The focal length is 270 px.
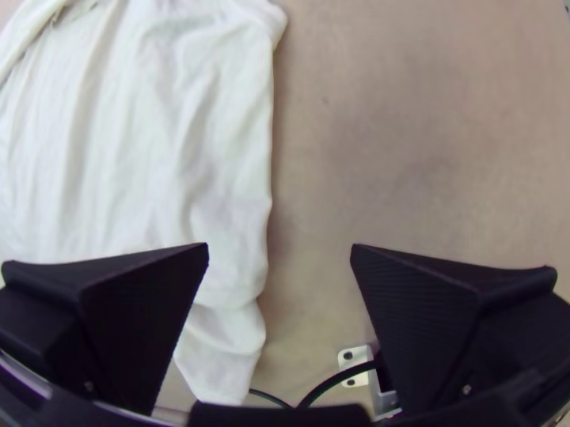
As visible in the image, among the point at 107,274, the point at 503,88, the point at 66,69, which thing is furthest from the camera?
the point at 66,69

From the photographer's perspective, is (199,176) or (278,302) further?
(278,302)

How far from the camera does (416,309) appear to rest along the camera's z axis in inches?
2.68

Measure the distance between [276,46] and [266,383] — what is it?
270 mm

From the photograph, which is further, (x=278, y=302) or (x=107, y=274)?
(x=278, y=302)

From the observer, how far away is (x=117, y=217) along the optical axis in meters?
0.183

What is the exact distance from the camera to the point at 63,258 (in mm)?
204

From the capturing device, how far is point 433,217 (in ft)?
0.531

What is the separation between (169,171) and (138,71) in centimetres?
7.7

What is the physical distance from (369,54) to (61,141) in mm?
253

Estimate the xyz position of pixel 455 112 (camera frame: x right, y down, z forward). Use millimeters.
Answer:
(111, -62, 141)

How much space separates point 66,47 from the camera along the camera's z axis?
14.7cm

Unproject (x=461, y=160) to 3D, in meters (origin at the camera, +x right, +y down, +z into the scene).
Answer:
(0.117, -0.032, 0.149)

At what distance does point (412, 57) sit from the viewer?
0.441 ft

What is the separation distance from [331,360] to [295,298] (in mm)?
73

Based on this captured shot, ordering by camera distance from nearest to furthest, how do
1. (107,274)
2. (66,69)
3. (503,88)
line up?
(107,274) < (503,88) < (66,69)

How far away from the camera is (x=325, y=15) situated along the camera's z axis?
0.132m

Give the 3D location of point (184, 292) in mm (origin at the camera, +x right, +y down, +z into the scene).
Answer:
(-35, 29, 89)

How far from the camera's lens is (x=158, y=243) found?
0.184 meters

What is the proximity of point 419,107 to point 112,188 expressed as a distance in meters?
0.223

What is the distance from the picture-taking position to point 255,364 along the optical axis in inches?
7.84

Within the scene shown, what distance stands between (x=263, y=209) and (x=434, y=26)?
6.57 inches

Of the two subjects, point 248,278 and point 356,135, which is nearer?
point 356,135
